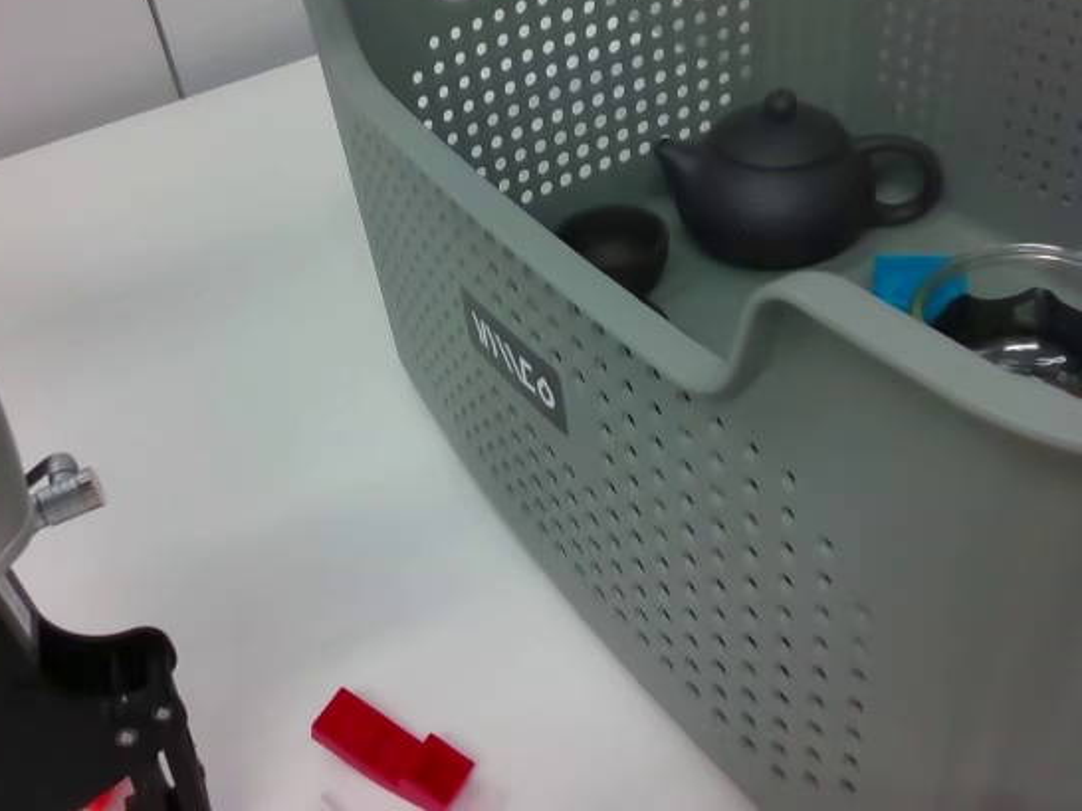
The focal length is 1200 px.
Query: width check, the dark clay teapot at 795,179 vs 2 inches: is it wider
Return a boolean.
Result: true
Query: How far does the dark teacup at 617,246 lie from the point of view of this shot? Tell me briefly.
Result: Roughly 20.2 inches.
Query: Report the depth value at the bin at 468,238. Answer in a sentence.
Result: It's 12.8 inches away.
